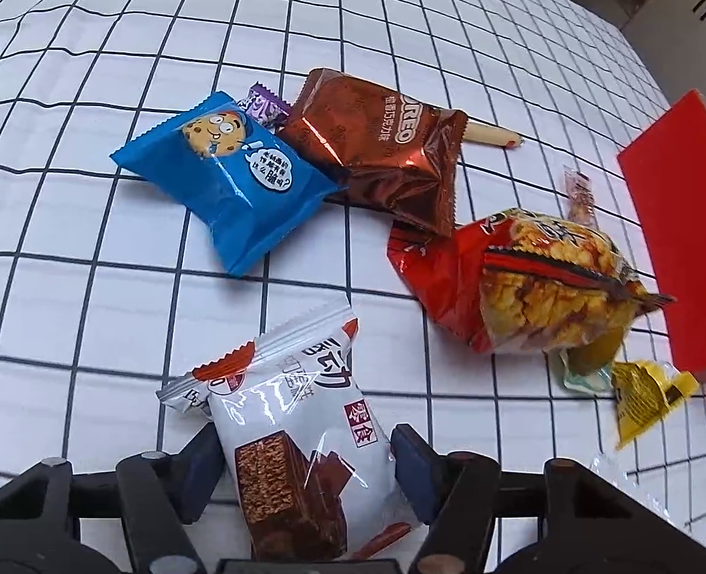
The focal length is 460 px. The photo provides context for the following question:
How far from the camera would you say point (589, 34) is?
0.469 meters

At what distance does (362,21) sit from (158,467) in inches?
12.54

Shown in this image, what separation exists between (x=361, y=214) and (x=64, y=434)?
0.164 metres

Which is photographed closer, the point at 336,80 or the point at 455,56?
the point at 336,80

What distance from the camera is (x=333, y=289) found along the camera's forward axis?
0.656ft

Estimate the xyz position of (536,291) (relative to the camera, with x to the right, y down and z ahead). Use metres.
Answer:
(0.064, 0.001, 0.151)

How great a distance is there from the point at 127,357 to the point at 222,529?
75mm

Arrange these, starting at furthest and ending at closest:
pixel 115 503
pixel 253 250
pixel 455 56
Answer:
pixel 455 56 > pixel 253 250 > pixel 115 503

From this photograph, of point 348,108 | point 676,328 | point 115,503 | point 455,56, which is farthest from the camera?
point 455,56

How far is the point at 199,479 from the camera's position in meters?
0.105

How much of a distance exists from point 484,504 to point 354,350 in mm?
118

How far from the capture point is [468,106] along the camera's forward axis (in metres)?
0.290

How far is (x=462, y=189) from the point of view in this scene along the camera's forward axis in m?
0.253

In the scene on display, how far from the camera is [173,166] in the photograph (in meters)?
0.169

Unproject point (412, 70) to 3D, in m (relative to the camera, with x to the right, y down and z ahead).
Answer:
(0.043, -0.148, 0.287)

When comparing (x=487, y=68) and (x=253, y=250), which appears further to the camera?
(x=487, y=68)

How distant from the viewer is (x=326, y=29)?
27.9cm

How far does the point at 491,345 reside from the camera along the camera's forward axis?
17.0 centimetres

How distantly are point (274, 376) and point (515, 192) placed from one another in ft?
0.660

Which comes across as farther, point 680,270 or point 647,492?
point 680,270

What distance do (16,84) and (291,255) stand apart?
0.191m

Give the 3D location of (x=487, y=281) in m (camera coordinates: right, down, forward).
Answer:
(0.043, -0.002, 0.142)

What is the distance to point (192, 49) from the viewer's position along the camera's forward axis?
0.234m
